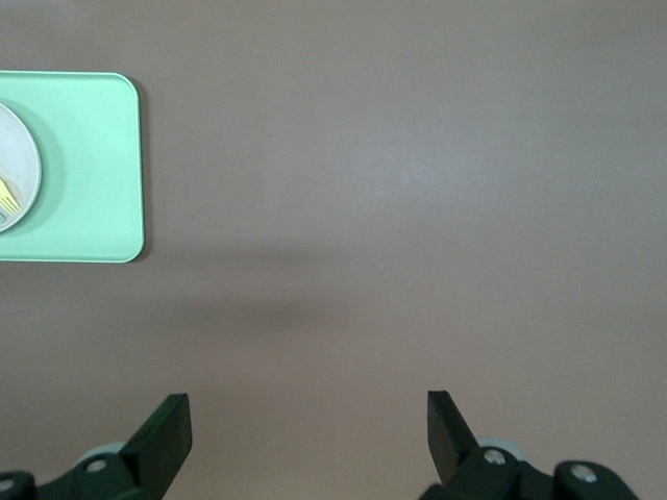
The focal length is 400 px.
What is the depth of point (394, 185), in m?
0.57
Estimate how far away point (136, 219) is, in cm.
57.8
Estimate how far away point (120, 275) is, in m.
0.59
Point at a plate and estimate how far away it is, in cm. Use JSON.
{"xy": [19, 155], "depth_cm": 56.8}
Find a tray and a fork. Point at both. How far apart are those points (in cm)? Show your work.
Tray: at (84, 218), depth ≈ 57.9 cm
Fork: at (7, 202), depth ≈ 57.2 cm
Difference across the image ≈ 10.9 cm
Depth difference = 57.9 - 57.2 = 0.7 cm
Distance = sqrt(difference across the image^2 + depth difference^2) = sqrt(10.9^2 + 0.7^2) = 10.9 cm
